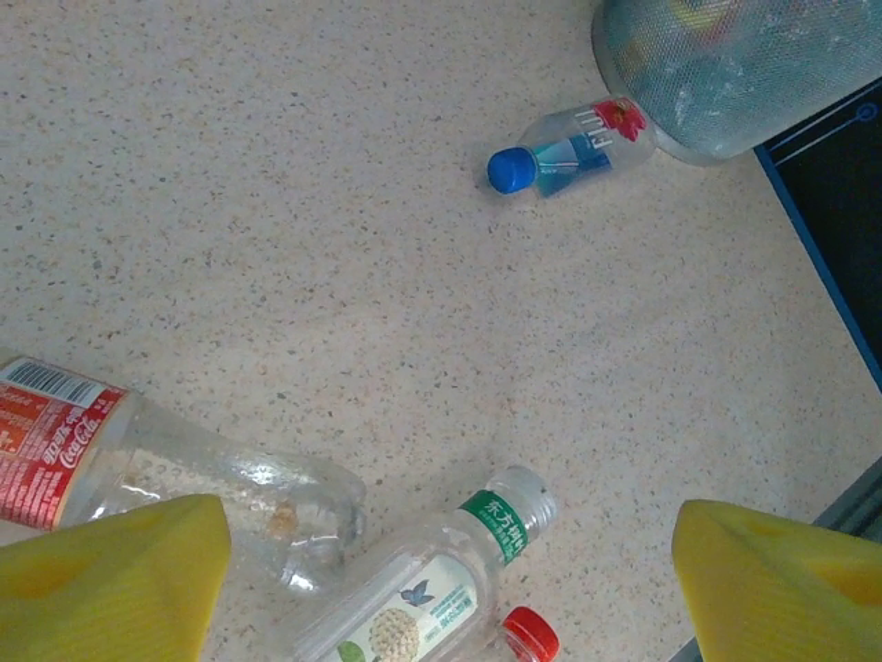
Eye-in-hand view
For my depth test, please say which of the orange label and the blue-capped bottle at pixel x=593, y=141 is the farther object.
The blue-capped bottle
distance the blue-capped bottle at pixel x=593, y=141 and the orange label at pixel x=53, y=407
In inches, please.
14.5 inches
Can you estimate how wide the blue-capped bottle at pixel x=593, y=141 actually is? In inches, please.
2.1 inches
